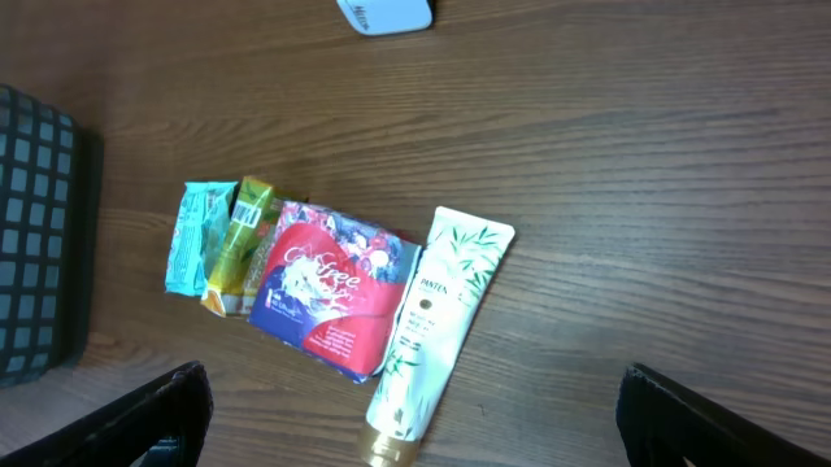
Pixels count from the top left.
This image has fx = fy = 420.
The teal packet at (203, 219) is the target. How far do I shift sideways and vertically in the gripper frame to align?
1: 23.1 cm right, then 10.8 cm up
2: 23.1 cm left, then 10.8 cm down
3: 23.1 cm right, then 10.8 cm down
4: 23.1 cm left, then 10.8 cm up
2
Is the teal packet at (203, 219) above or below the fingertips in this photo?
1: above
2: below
1
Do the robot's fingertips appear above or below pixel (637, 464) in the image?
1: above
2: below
1
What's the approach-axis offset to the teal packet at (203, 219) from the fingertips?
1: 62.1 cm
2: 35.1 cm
2
